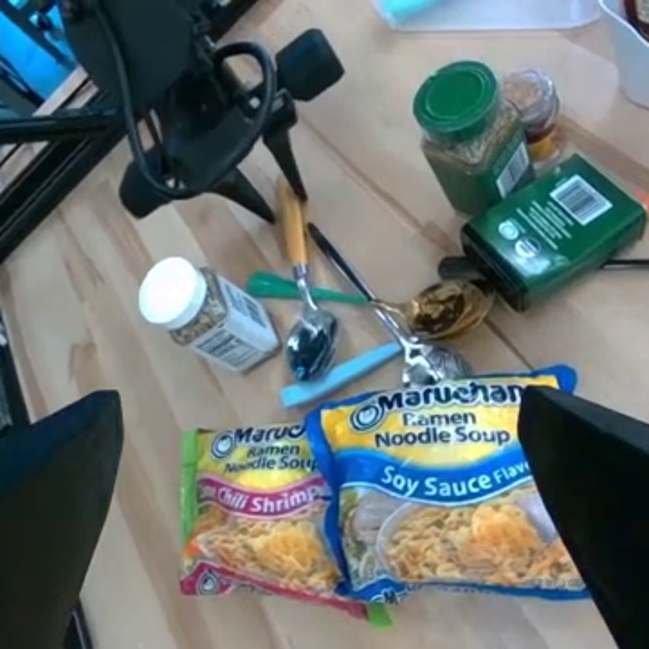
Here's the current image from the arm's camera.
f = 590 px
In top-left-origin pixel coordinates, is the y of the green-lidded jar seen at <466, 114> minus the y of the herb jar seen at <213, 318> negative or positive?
negative
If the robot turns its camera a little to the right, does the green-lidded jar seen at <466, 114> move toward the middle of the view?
yes
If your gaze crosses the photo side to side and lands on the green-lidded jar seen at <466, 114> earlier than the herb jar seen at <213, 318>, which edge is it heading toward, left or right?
left
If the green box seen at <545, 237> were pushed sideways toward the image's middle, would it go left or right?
left
